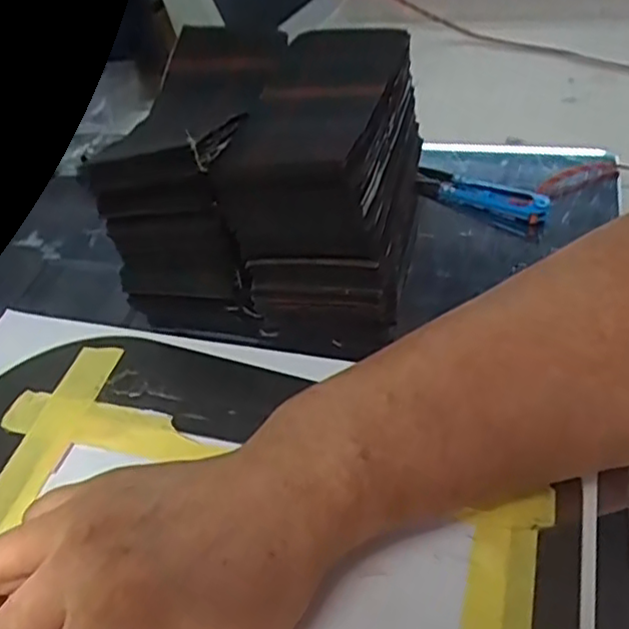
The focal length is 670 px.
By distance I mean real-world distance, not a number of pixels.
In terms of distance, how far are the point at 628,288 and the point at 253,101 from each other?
218mm

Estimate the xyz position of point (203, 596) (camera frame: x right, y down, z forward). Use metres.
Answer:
(-0.035, 0.090, 0.212)

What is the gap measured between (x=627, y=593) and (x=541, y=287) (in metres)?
0.124

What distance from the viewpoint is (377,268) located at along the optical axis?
13.03 inches

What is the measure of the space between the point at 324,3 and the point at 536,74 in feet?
0.631

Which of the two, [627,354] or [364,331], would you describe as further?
[364,331]

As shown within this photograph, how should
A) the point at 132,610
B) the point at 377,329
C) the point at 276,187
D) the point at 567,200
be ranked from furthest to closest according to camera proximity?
the point at 567,200, the point at 377,329, the point at 276,187, the point at 132,610

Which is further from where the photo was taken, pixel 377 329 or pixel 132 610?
pixel 377 329

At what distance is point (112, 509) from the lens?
0.747 ft

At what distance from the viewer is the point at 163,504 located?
0.762 feet

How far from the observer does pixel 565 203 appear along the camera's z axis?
1.308 ft

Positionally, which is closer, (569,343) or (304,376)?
(569,343)

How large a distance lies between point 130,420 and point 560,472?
7.73 inches

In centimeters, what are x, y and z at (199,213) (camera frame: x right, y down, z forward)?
(-5.9, -5.2, 34.3)

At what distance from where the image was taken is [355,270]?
0.335 meters

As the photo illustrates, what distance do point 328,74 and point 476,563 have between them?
10.41 inches

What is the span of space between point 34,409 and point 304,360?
13.8cm

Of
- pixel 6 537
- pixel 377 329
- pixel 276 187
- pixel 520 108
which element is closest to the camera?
pixel 6 537

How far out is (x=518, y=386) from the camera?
0.821 feet

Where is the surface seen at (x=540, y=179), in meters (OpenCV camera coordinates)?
(0.139, -0.083, 0.408)

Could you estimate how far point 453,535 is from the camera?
0.265 meters

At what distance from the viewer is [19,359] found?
363 mm

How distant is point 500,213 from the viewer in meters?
0.405
